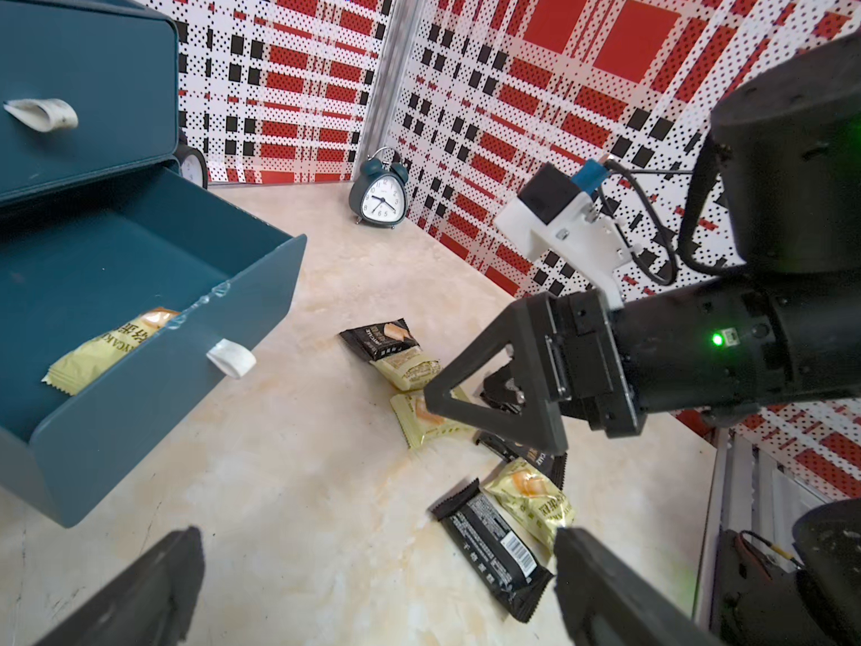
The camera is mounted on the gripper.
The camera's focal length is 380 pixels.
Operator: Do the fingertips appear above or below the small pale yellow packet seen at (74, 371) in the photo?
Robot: below
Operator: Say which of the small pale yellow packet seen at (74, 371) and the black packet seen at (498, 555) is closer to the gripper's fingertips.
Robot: the small pale yellow packet
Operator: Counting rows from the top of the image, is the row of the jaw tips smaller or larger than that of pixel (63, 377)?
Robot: larger
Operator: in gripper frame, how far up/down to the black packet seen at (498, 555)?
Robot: down 17.3 cm
